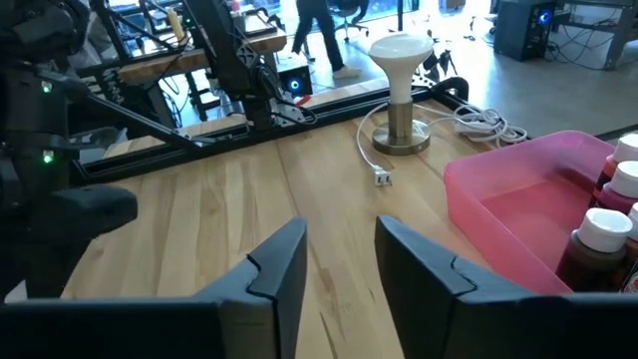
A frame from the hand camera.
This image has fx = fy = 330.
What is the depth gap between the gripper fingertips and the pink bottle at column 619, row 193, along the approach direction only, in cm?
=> Approx. 16.6 cm.
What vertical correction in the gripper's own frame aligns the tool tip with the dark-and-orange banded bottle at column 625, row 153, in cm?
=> Go 3.3 cm down.
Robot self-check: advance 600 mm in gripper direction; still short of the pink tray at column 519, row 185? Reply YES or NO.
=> NO.
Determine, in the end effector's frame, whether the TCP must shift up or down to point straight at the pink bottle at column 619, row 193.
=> It's down.
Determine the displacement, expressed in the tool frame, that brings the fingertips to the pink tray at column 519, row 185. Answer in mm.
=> Move 249 mm right, 101 mm down and 287 mm forward.
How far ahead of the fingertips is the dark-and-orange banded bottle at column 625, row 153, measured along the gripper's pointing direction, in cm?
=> Around 20.3 cm forward.
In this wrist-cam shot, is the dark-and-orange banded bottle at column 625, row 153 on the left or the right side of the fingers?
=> Right, I think.
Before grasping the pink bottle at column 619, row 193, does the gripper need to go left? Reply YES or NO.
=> NO.
